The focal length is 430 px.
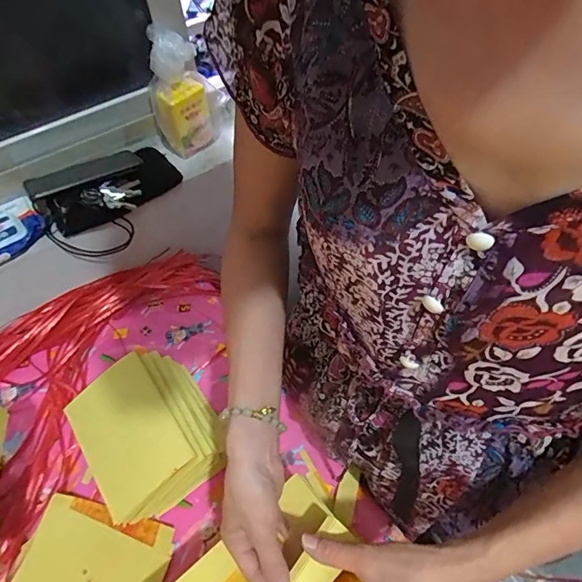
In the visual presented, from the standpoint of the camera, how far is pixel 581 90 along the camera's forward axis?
16.0 centimetres

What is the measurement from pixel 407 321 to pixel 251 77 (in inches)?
7.59

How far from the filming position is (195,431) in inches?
19.94

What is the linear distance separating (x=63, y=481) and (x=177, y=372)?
0.653 feet

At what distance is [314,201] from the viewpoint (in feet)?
0.878

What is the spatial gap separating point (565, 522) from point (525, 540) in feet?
0.104

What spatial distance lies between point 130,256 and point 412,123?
0.593 metres

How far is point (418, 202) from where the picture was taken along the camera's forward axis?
22.9 cm

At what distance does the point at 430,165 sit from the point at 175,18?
544 mm

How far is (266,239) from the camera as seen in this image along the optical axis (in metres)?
0.437

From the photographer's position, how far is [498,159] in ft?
0.616

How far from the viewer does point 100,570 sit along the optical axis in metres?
0.505

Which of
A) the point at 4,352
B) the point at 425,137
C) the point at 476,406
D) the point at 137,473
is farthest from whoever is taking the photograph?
the point at 4,352

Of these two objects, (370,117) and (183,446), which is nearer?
(370,117)

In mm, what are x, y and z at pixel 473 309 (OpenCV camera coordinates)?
(98, 10, 231)

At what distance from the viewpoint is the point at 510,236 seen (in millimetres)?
211

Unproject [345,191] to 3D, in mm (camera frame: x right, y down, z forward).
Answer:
(31, -56, 243)

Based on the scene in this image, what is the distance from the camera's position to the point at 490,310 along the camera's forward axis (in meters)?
0.224

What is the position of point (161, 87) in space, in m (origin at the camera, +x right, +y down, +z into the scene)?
(-0.191, -0.301, 0.635)

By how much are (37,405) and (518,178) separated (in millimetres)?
680

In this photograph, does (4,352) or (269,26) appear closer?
(269,26)

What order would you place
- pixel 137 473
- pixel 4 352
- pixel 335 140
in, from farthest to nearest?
pixel 4 352 > pixel 137 473 > pixel 335 140

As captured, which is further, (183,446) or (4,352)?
(4,352)
